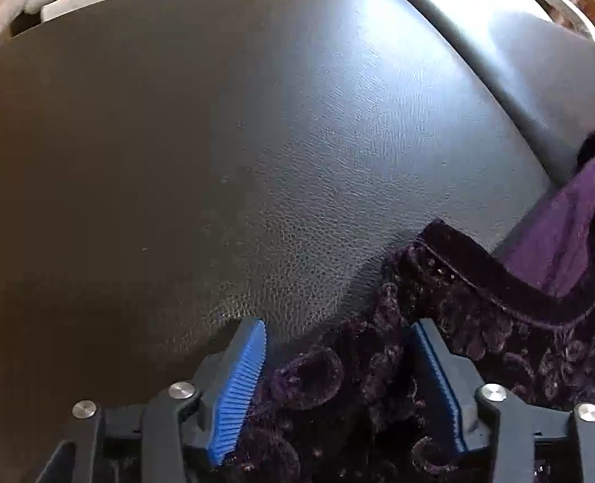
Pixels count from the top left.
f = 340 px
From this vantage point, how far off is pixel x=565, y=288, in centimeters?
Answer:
13.2 centimeters.
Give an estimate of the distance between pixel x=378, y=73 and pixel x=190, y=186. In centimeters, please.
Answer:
13.8 centimeters.
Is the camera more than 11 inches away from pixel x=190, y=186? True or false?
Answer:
False.
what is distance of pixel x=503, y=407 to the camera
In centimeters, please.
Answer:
6.2 centimeters.
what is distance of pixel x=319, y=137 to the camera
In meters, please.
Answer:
0.167 meters.
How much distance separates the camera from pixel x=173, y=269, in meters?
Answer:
0.132 meters.
